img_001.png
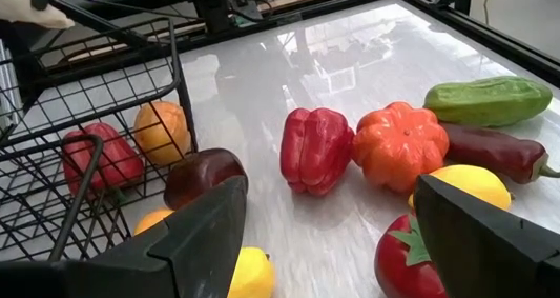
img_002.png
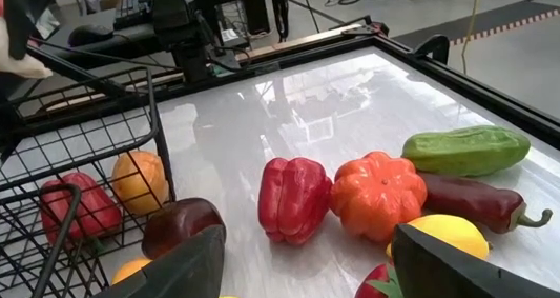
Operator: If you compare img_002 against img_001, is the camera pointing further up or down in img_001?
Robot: Down
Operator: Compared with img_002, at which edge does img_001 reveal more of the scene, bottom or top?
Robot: Bottom
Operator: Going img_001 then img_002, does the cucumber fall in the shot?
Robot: Yes
